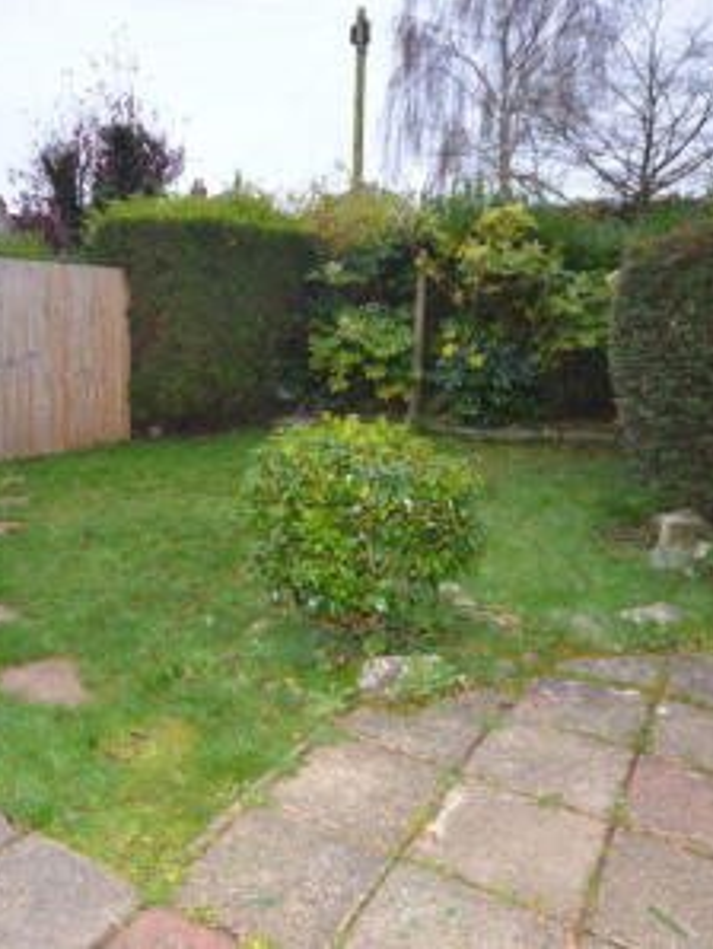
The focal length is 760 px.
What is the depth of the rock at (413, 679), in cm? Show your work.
Edge pixels: (356, 681), (457, 676)
Physical span ~ 36.1 cm
Apparent span = sqrt((457 - 356)**2 + (681 - 676)**2) = 101 px
Depth = focal length * physical span / apparent span = 760 * 36.1 / 101 = 271.6 cm
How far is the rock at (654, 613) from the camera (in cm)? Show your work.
Edge pixels: (618, 614), (683, 614)
Physical span ~ 27.9 cm
Apparent span = 683 - 618 = 65 px
Depth = focal length * physical span / apparent span = 760 * 27.9 / 65 = 326.2 cm
